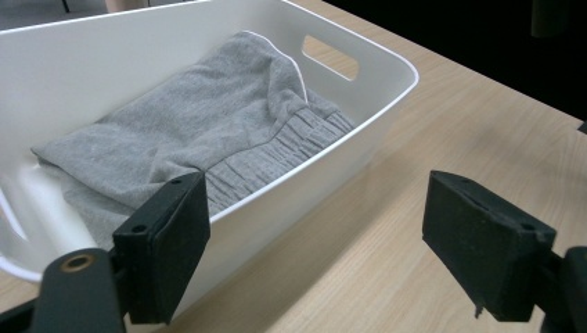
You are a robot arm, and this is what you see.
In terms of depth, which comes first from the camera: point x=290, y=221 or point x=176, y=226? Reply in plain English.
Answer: Of point x=290, y=221 and point x=176, y=226, the one in front from the camera's view is point x=176, y=226.
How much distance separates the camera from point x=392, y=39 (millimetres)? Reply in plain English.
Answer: Point x=392, y=39 appears at a camera distance of 541 millimetres.
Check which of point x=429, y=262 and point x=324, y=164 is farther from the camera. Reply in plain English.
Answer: Given point x=429, y=262 and point x=324, y=164, the farther one from the lens is point x=429, y=262.
